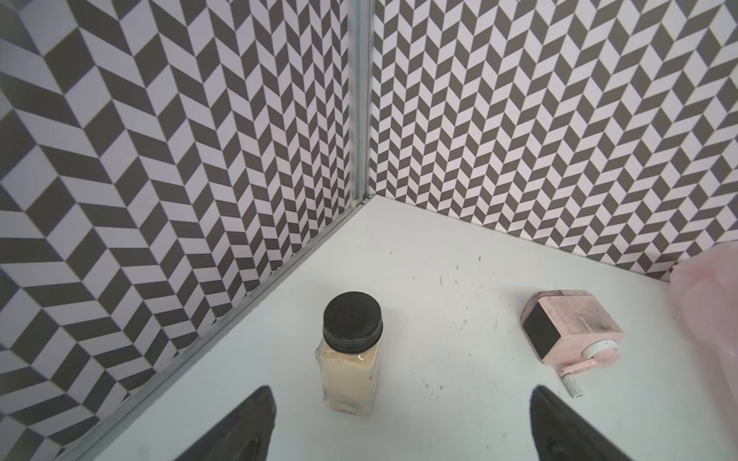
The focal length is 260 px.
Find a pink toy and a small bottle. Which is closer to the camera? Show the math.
Pink toy: pixel (575, 335), depth ≈ 25.7 cm
Small bottle: pixel (352, 314), depth ≈ 19.4 cm
Depths: 19.4 < 25.7
Closer: small bottle
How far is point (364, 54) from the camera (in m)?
0.433
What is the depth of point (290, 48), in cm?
32.6
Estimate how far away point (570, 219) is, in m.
0.458
